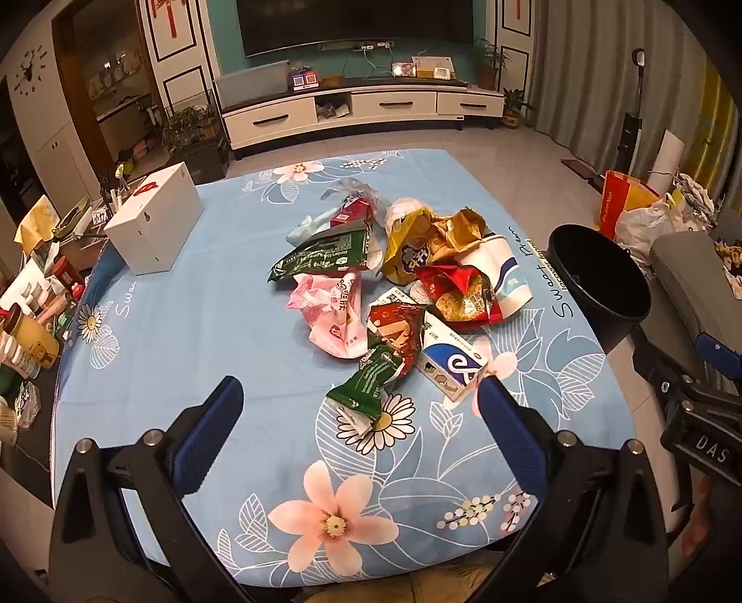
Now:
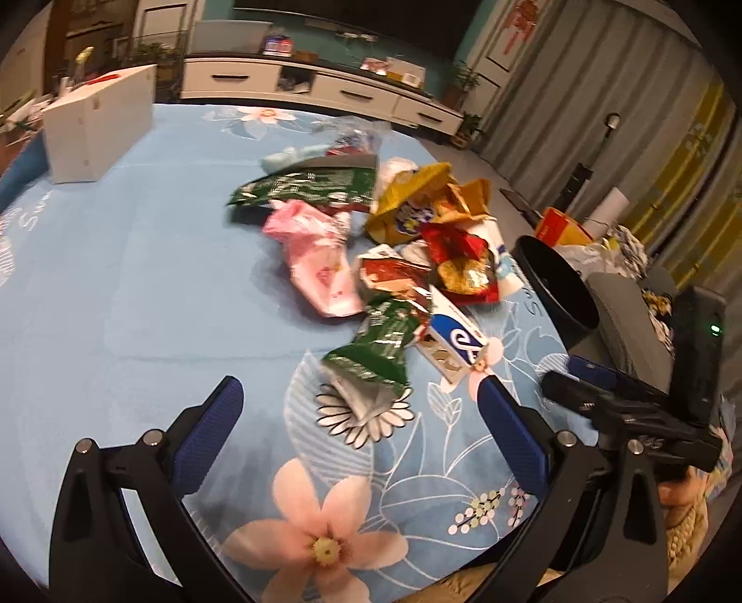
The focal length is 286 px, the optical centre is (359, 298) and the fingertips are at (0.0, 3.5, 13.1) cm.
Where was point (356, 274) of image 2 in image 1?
[366, 322]
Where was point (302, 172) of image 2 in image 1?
[315, 243]
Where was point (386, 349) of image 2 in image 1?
[365, 386]
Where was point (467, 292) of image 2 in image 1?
[465, 319]
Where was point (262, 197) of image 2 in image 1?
[290, 272]
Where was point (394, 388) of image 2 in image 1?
[370, 414]
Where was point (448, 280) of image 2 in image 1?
[446, 312]
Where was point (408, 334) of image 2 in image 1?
[388, 372]
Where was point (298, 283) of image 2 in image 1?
[314, 342]
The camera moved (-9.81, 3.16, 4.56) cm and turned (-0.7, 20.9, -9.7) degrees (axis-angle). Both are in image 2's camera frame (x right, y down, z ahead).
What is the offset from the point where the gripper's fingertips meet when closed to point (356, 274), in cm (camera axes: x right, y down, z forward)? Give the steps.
In image 1: (366, 322)
Lens distortion: small
Corrected for the turn = (366, 322) rotated by (0.7, -20.9, 9.7) degrees = (254, 311)
Disparity in x = 254 − 356 = -102 px
Pixels from centre = 254 − 359 = -105 px
Depth = (focal length × move right − pixels from centre × move ahead) / disparity = (286 × (-9.81) − (-105) × 4.56) / (-102) = (-2805.66 − (-478.8)) / (-102) = -2326.86 / (-102) = 22.8 cm
Right of the camera = (x − centre x) × depth / focal length = (356 − 359) × 22.8 / 286 = -0.2 cm
Down from the camera = (y − centre y) × depth / focal length = (274 − 298) × 22.8 / 286 = -1.9 cm
Offset = (right, down, depth) − fingertips = (-0.2, -1.9, 22.8) − (0.0, 3.5, 13.1) = (-0.2, -5.4, 9.7) cm
Between the fingers? no
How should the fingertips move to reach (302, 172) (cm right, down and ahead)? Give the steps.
In image 1: (315, 243)
Lens distortion: small
Corrected for the turn = (315, 243) rotated by (0.7, -20.9, 9.7) degrees = (209, 215)
Disparity in x = 209 − 302 = -93 px
Pixels from centre = 209 − 359 = -150 px
Depth = (focal length × move right − pixels from centre × move ahead) / disparity = (286 × (-9.81) − (-150) × 4.56) / (-93) = (-2805.66 − (-684)) / (-93) = -2121.66 / (-93) = 22.8 cm
Right of the camera ≈ -5.0 cm
Down from the camera ≈ -11.0 cm
Offset = (right, down, depth) − fingertips = (-5.0, -11.0, 22.8) − (0.0, 3.5, 13.1) = (-5.0, -14.5, 9.7) cm
Between the fingers? no
